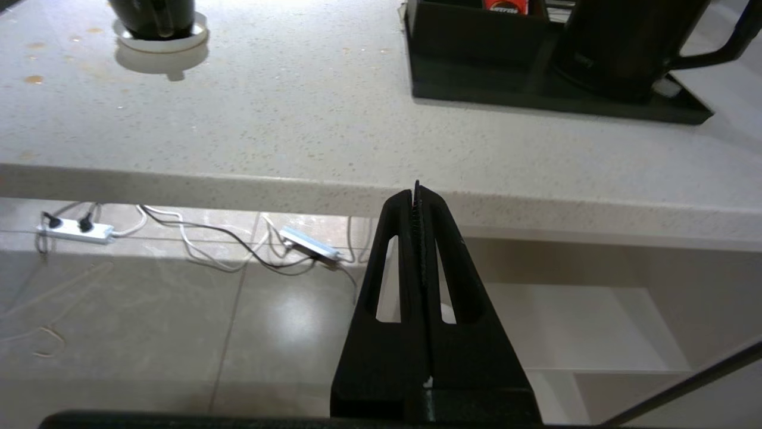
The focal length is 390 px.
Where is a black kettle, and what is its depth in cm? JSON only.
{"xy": [622, 37], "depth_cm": 40.8}
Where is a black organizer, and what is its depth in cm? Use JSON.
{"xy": [480, 51], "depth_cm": 44.2}
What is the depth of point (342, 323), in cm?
116.0
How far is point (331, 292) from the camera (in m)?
1.211
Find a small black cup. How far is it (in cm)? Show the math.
Pixel: (157, 19)
Opposite edges: (120, 20), (193, 20)
Span in the image = 193 - 120 = 73 px
True span ≈ 7.1 cm
Depth = focal length × true span / span in the image = 390 × 7.1 / 73 = 37.9 cm
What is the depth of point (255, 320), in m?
1.121
